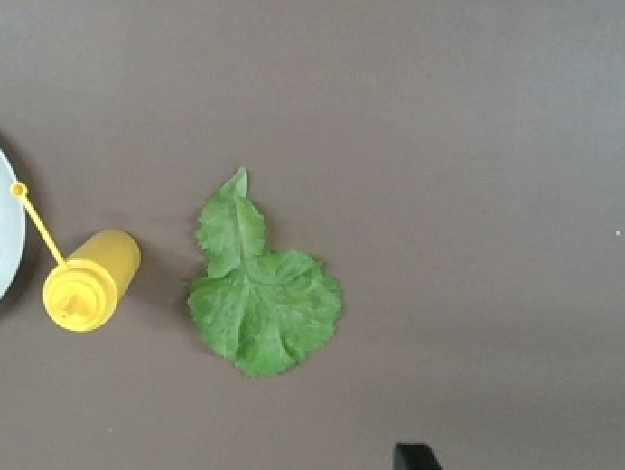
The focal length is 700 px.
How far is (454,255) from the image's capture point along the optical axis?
584mm

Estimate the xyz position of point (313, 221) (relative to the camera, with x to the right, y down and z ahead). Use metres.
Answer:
(0.000, -0.011, 0.572)

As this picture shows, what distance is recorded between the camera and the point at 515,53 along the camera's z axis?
566mm

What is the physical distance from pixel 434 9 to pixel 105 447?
1.477 ft

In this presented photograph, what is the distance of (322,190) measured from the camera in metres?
0.570

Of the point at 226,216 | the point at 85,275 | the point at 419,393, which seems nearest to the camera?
the point at 85,275

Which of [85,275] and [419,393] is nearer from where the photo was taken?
[85,275]

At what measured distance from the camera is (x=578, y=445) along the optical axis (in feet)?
2.013

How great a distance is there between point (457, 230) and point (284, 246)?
141mm

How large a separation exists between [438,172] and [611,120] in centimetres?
14.4

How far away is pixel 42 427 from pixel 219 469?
15.4cm

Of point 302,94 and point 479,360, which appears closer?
point 302,94

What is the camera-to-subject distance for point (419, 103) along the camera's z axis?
56.6cm

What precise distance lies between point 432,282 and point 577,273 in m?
0.118

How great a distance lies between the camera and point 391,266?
58.2cm

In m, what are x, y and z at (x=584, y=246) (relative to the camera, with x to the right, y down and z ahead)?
(0.219, 0.009, 0.591)

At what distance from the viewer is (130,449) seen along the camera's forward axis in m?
0.587

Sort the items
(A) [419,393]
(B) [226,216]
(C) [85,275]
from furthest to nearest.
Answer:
(A) [419,393] > (B) [226,216] > (C) [85,275]

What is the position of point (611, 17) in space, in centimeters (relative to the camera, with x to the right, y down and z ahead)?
(23.4, -17.2, 56.7)

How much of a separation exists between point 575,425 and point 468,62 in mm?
314

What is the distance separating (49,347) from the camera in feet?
1.872

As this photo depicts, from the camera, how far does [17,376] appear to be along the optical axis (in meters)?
0.572

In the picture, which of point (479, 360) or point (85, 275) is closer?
point (85, 275)
